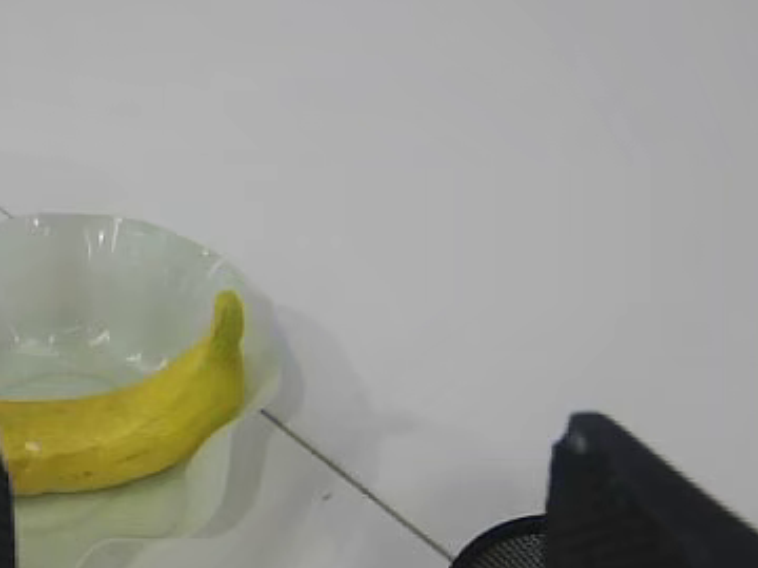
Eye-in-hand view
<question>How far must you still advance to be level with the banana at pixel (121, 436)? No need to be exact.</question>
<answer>Around 11 in.</answer>
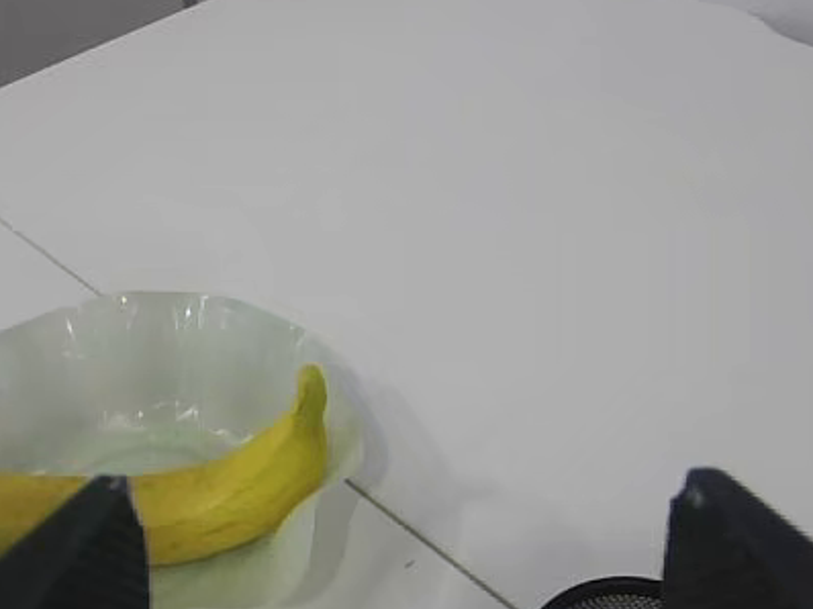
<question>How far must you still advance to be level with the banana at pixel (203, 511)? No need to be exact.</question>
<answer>Around 11 in.</answer>
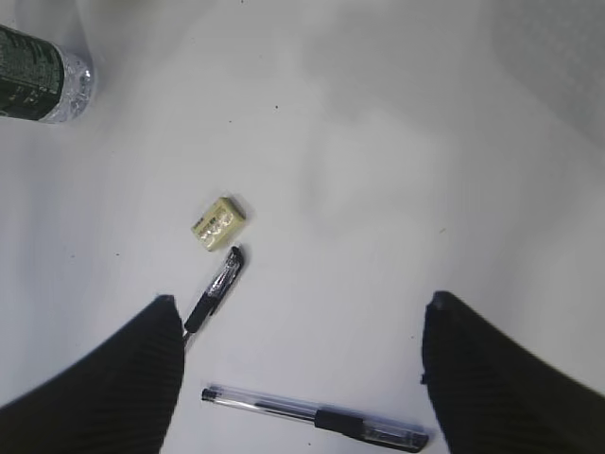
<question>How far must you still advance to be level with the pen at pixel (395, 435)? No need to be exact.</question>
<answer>Around 4 in.</answer>
